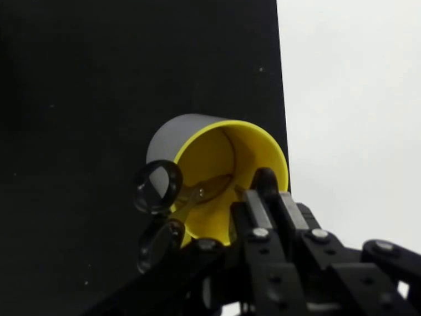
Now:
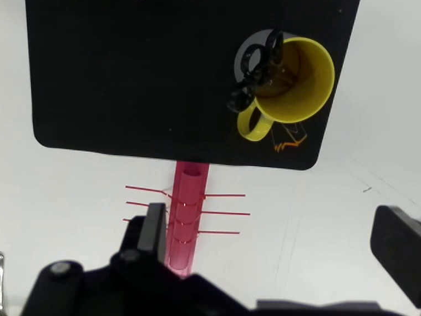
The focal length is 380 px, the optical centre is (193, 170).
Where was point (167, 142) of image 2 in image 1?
[88, 300]
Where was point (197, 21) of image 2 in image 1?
[79, 132]
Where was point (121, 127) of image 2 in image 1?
[14, 301]
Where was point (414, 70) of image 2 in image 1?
[373, 114]
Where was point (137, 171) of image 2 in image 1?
out of view
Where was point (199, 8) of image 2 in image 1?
[76, 114]
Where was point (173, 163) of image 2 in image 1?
out of view
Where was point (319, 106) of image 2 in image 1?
hidden
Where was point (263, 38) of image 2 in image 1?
[173, 130]
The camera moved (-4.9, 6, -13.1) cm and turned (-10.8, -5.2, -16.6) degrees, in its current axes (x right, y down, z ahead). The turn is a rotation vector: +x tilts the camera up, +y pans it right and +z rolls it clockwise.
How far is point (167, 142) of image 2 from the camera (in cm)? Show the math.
Same point in image 1: (88, 300)
Lens distortion: small
Without the rotation = (88, 300) rotated by (10.8, 5.2, 16.6) degrees = (106, 195)
Disparity in x = 106 - 167 = -61 px
Pixels from centre = 106 - 193 = -87 px
Depth = (focal length × move right - pixels from centre × move ahead) / disparity = (380 × (-4.9) - (-87) × (-13.1)) / (-61) = (-1862 - 1139.7) / (-61) = -3001.7 / (-61) = 49.2 cm
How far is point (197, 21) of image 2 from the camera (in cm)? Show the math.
Same point in image 1: (79, 132)
Lens distortion: small
Without the rotation = (79, 132) rotated by (10.8, 5.2, 16.6) degrees = (137, 33)
Disparity in x = 137 - 197 = -60 px
Pixels from centre = 137 - 193 = -56 px
Depth = (focal length × move right - pixels from centre × move ahead) / disparity = (380 × (-4.9) - (-56) × (-13.1)) / (-60) = (-1862 - 733.6) / (-60) = -2595.6 / (-60) = 43.3 cm
